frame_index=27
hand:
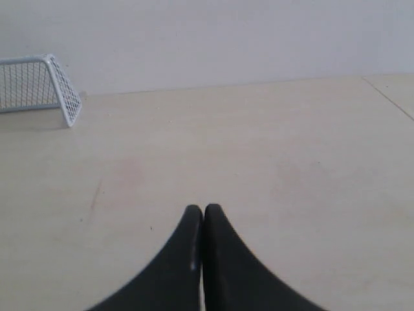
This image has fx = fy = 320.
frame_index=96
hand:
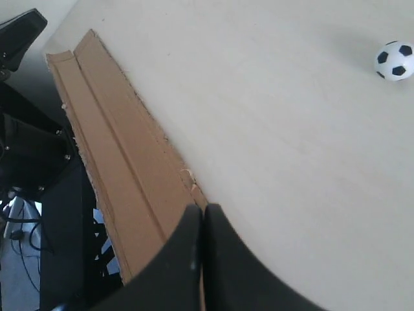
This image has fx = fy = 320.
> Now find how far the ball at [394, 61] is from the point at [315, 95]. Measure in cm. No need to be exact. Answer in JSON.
{"estimate_cm": 8}
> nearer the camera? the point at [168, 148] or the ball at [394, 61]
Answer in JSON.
{"estimate": "ball at [394, 61]"}
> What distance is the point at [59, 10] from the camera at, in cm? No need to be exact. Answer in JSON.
{"estimate_cm": 83}
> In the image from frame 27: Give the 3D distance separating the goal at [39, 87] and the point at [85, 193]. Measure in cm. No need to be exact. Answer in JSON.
{"estimate_cm": 32}
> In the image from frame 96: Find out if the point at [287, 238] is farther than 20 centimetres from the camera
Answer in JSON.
{"estimate": true}
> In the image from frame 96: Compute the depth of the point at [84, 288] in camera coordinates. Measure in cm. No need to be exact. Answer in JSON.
{"estimate_cm": 42}
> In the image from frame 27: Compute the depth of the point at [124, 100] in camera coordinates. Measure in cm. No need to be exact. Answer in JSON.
{"estimate_cm": 66}
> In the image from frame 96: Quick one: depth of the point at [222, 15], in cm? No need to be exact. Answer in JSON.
{"estimate_cm": 50}
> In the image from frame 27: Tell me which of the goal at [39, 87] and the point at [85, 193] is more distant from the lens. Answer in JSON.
{"estimate": "goal at [39, 87]"}
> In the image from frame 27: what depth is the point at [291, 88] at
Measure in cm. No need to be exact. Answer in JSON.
{"estimate_cm": 65}
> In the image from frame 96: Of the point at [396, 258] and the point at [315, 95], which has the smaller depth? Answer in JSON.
{"estimate": "point at [396, 258]"}
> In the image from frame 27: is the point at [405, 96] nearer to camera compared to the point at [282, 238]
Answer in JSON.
{"estimate": false}
